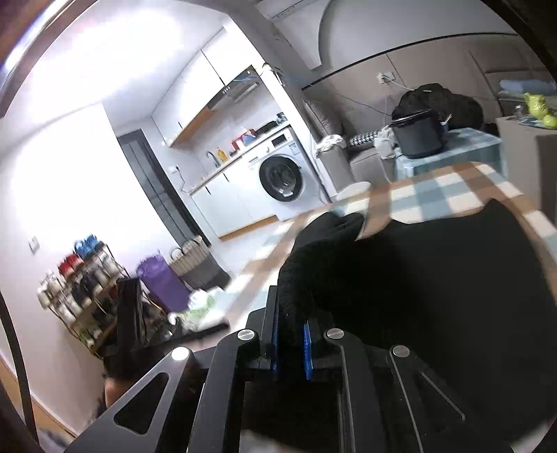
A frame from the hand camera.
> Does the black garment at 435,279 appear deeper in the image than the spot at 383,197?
no
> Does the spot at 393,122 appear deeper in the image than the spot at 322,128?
no
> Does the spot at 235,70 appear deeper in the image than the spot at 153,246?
no
